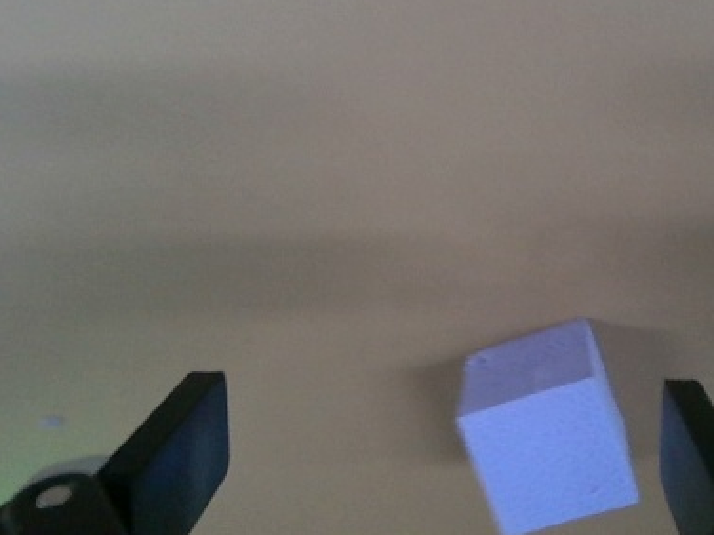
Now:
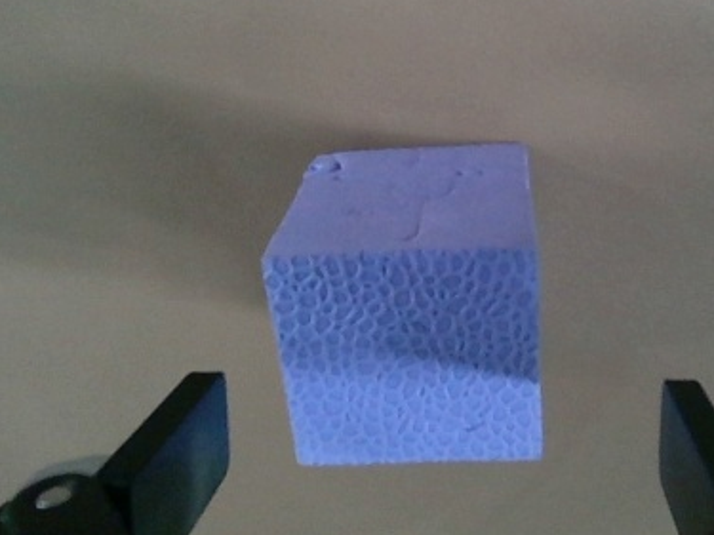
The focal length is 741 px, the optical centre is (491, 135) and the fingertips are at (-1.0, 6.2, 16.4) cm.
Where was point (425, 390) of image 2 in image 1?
[560, 474]
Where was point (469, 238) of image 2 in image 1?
[560, 380]
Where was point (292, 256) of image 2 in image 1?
[470, 418]
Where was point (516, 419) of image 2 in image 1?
[616, 479]
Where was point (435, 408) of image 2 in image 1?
[568, 484]
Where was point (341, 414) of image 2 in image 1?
[519, 499]
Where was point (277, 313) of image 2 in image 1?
[471, 452]
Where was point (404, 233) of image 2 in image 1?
[526, 387]
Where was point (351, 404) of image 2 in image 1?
[523, 493]
